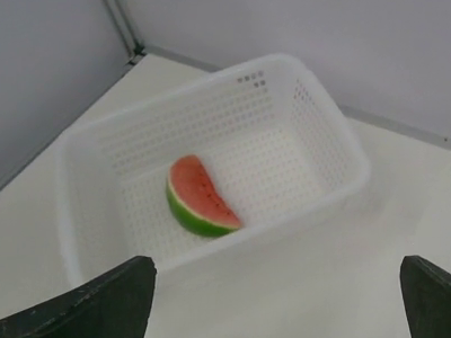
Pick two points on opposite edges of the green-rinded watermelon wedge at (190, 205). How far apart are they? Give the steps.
Physical size ≈ 6.6 cm
Edges: (174, 216), (216, 189)
Size in the image = √((216 − 174)² + (216 − 189)²) = 50 px
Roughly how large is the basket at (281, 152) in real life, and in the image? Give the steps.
Physical size ≈ 35.2 cm
Edges: (60, 224), (345, 119)
Size in the image = √((345 − 60)² + (224 − 119)²) = 304 px
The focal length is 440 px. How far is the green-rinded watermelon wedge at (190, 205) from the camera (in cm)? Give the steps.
Distance from the camera = focal length × physical size / size in the image = 440 × 6.6 / 50 = 58.1 cm
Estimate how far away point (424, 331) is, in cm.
12.6
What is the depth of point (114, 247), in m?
0.554
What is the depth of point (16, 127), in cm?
72.9
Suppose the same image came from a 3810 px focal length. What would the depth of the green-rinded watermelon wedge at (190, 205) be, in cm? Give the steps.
Distance from the camera = focal length × physical size / size in the image = 3810 × 6.6 / 50 = 502.9 cm
